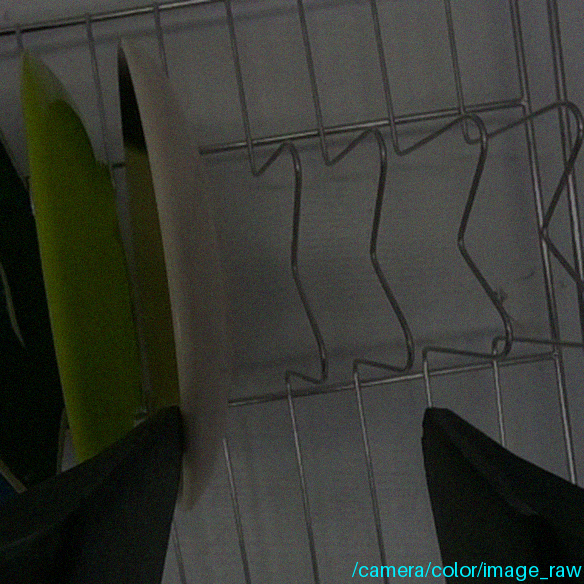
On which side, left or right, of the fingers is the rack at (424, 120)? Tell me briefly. Going by the photo, right.
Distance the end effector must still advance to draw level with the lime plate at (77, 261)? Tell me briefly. Roughly 3.6 centimetres.
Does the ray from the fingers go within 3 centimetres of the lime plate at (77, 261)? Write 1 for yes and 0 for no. 0
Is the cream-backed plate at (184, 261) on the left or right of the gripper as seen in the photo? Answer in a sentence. For the cream-backed plate at (184, 261), it's left.
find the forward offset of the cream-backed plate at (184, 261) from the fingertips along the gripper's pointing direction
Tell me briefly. Around 2.5 centimetres to go.
